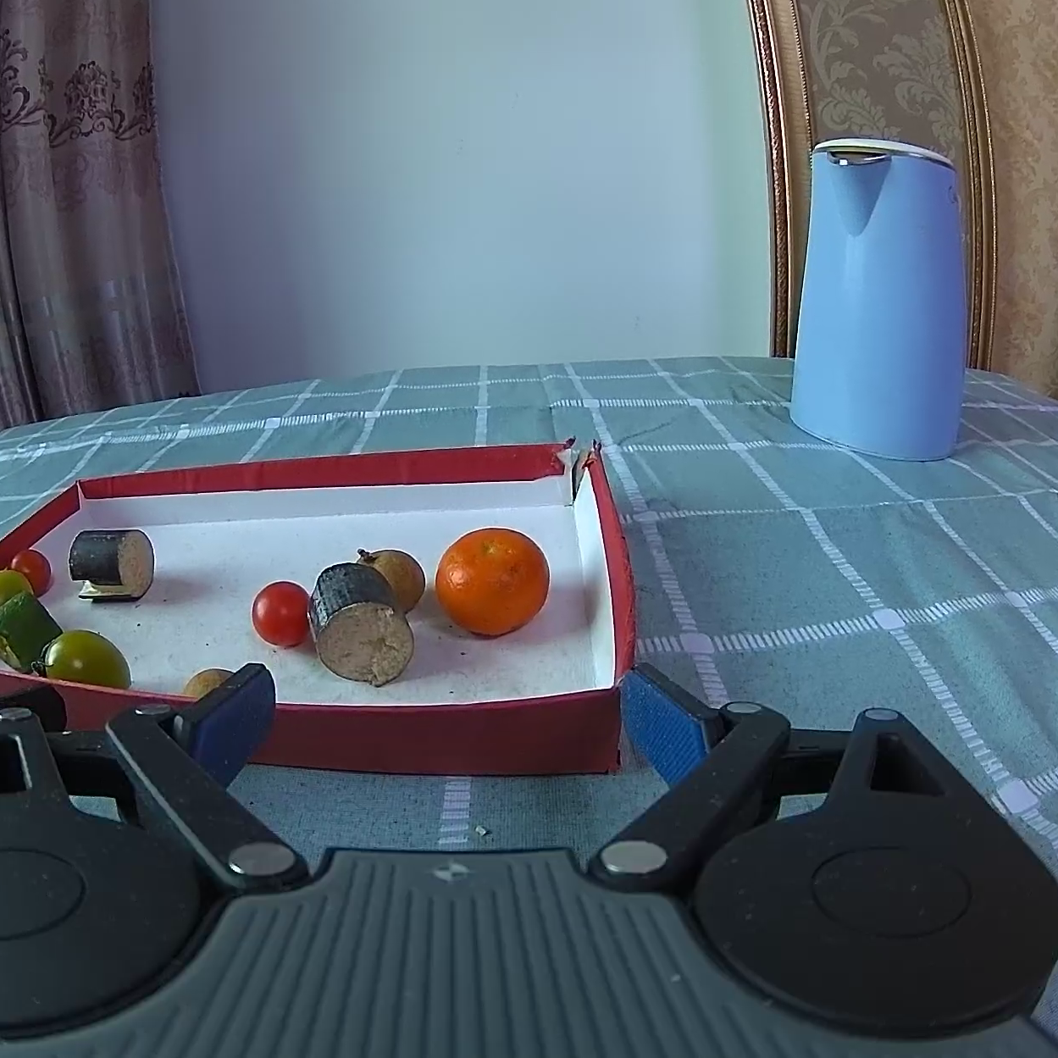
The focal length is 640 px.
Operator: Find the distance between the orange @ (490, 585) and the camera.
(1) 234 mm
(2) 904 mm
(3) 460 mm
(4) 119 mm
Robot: (1) 234 mm
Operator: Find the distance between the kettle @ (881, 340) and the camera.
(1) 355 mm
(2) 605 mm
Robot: (1) 355 mm
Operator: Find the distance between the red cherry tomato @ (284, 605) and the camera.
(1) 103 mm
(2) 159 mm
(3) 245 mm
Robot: (3) 245 mm
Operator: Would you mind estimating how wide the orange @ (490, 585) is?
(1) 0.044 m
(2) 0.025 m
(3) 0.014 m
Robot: (1) 0.044 m
